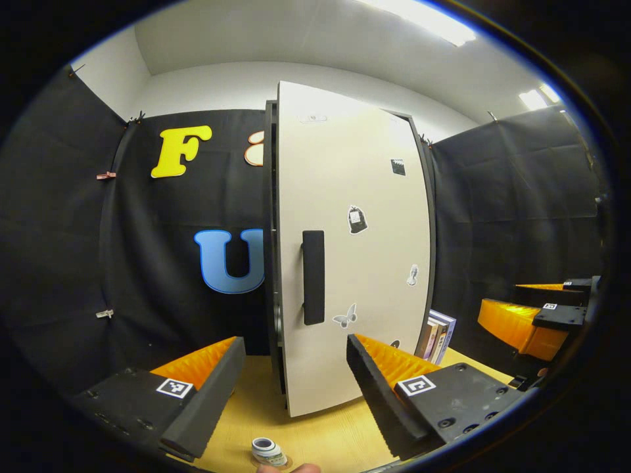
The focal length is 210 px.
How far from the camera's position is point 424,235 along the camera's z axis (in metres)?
0.437

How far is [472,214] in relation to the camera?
3.146 feet

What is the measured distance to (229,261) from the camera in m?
0.791

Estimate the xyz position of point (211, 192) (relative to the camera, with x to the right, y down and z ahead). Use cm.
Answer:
(-43.7, -21.4, 79.5)

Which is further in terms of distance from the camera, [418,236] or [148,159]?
[148,159]

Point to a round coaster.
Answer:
(289, 462)

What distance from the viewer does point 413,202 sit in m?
0.428

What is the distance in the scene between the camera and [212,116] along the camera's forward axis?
82.7cm

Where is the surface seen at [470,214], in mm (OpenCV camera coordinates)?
(905, -145, 972)

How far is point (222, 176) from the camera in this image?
81.8cm

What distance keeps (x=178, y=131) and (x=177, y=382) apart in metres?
1.140

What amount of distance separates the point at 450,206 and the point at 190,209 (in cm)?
138.8

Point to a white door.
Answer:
(353, 249)

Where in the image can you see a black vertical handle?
[313,276]

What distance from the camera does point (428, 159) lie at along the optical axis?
118.4 centimetres

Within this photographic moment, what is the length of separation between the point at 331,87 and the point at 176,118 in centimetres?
95.4

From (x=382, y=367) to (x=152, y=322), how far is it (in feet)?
3.374

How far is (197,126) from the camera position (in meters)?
0.793

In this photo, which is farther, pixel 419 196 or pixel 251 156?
pixel 251 156

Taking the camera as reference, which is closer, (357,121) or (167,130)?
(357,121)
